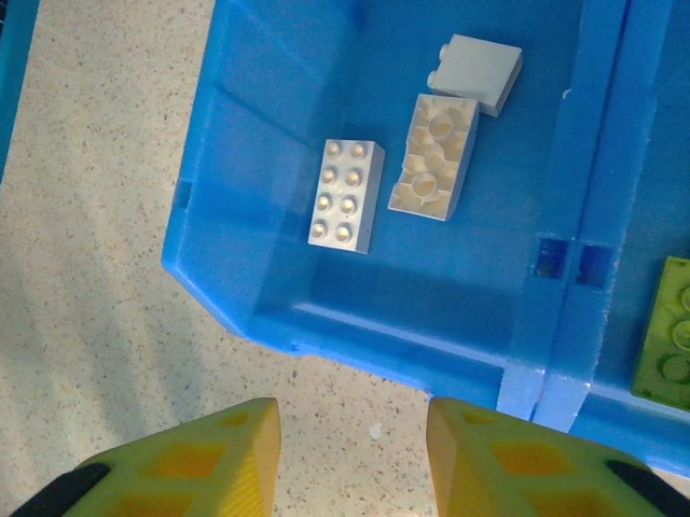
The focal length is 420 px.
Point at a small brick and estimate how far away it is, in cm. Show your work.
Location: (477, 73)
Endpoints: (440, 53), (513, 85)
Apparent size = sqrt((513 - 440)**2 + (85 - 53)**2) = 80 px
Physical size ~ 4.4 cm
Depth = focal length * physical size / apparent size = 420 * 4.4 / 80 = 23.1 cm
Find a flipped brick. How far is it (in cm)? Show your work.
Location: (433, 171)
Endpoints: (419, 215), (451, 97)
Apparent size = sqrt((451 - 419)**2 + (215 - 97)**2) = 122 px
Physical size ~ 6.4 cm
Depth = focal length * physical size / apparent size = 420 * 6.4 / 122 = 22.0 cm
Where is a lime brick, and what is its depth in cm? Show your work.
Location: (668, 335)
Endpoints: (660, 277), (660, 403)
Apparent size = 403 - 277 = 126 px
Physical size ~ 5.5 cm
Depth = focal length * physical size / apparent size = 420 * 5.5 / 126 = 18.3 cm
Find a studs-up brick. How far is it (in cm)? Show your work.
Location: (345, 196)
Endpoints: (337, 248), (356, 140)
Apparent size = sqrt((356 - 337)**2 + (248 - 140)**2) = 110 px
Physical size ~ 6.3 cm
Depth = focal length * physical size / apparent size = 420 * 6.3 / 110 = 24.1 cm
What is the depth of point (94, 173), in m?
0.376
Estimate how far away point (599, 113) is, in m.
0.114
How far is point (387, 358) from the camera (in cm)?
19.4
